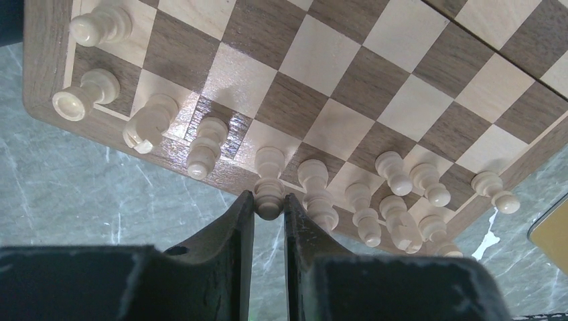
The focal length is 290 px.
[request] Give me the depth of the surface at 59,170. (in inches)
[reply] 8.1 inches
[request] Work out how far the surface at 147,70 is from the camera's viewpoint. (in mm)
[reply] 144 millimeters
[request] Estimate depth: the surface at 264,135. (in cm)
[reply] 16.5 centimeters
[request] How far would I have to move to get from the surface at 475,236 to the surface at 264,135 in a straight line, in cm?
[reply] 21.3 centimeters
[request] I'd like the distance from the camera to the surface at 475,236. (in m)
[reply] 0.250 meters
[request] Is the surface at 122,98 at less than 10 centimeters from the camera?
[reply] No
